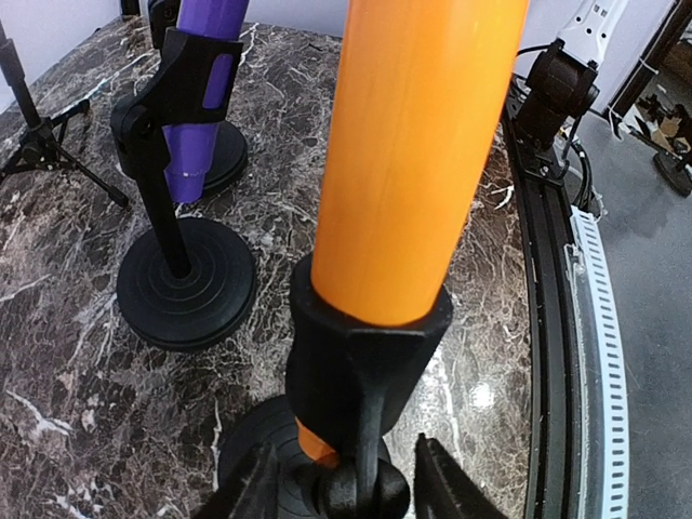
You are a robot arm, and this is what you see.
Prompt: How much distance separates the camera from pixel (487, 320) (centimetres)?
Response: 29.8 centimetres.

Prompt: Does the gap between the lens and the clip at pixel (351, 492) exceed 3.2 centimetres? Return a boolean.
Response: True

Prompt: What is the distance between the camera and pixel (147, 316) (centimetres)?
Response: 24.0 centimetres.

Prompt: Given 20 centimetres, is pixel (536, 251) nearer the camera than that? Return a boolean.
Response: False

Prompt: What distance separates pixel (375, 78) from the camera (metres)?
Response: 0.055 metres.

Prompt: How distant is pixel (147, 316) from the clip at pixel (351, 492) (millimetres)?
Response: 218 millimetres.

